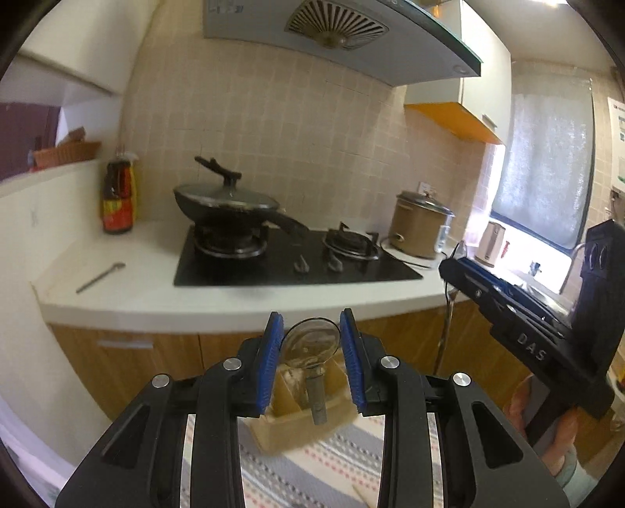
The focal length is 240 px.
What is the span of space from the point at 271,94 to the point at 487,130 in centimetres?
101.3

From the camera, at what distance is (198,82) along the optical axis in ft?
2.10

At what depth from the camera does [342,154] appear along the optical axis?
980mm

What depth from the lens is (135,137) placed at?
633mm

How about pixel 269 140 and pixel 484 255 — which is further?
pixel 484 255

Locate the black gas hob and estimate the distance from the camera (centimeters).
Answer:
(296,265), 61.5 centimeters

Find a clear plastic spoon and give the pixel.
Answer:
(311, 344)

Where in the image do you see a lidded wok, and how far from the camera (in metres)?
(227, 200), 0.518 metres

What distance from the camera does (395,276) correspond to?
2.299ft

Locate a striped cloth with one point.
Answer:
(313,468)

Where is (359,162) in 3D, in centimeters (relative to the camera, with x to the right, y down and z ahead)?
(21.7, -44.2, 102.6)

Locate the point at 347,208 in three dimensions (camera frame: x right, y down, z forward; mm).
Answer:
(164, -236, 1108)

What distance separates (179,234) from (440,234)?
0.99 meters

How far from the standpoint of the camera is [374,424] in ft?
1.15

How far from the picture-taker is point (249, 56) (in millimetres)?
654

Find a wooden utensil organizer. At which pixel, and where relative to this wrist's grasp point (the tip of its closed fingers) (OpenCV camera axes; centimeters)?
(300,424), offset (-1.5, 16.9, 11.6)

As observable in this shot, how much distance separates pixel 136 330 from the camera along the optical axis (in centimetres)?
35.8

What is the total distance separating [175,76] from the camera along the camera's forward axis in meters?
0.59

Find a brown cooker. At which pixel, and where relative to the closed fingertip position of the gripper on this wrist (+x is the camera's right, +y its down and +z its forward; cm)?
(420,225), offset (43.8, -16.9, 76.7)

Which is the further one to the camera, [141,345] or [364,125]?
[364,125]

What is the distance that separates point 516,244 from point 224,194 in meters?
1.62

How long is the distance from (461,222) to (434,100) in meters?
0.76

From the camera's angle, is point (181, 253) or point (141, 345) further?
point (181, 253)
